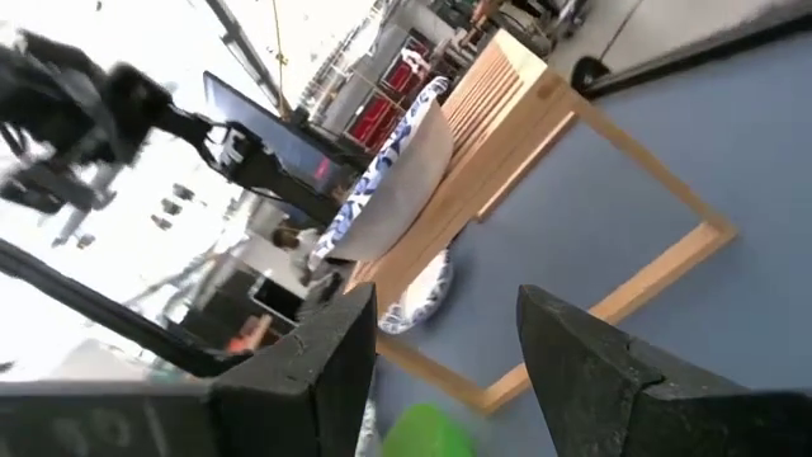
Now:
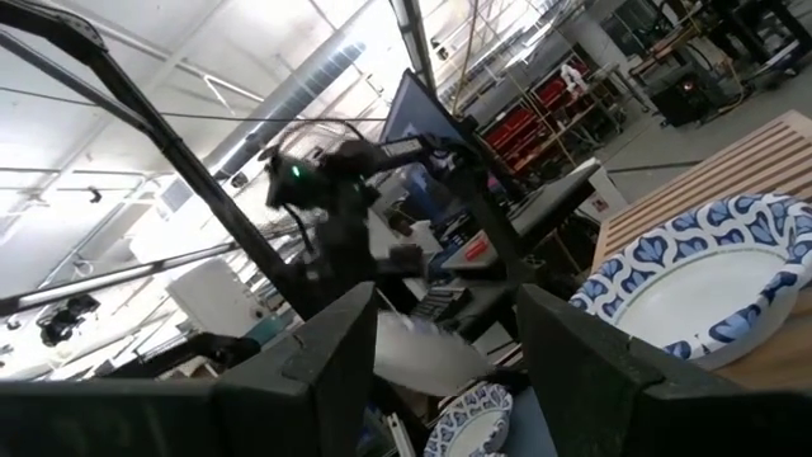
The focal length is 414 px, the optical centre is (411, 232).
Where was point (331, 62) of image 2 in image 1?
hidden
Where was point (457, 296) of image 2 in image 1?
[329, 282]
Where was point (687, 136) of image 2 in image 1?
hidden
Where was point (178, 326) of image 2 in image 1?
hidden
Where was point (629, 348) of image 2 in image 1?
on the gripper
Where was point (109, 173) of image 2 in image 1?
out of view
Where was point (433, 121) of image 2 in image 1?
[258, 120]
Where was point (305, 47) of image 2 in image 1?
hidden
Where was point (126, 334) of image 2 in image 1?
out of view
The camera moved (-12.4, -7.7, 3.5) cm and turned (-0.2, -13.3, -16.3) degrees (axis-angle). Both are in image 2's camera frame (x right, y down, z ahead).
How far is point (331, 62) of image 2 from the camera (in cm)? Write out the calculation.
Same point in image 1: hidden, so can't triangulate
Estimated depth ≈ 429.7 cm
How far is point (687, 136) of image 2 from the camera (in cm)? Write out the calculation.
Same point in image 1: hidden, so can't triangulate
Estimated depth ≈ 482.4 cm
